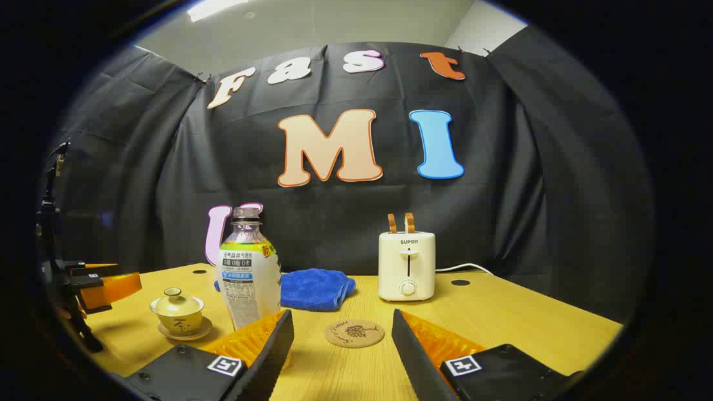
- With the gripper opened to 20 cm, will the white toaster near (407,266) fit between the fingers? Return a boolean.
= True
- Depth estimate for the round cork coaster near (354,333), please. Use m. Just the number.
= 0.287
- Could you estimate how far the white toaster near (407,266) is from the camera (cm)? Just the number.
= 41.1
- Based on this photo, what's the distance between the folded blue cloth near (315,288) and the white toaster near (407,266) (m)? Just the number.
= 0.220
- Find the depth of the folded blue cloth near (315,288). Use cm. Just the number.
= 46.4
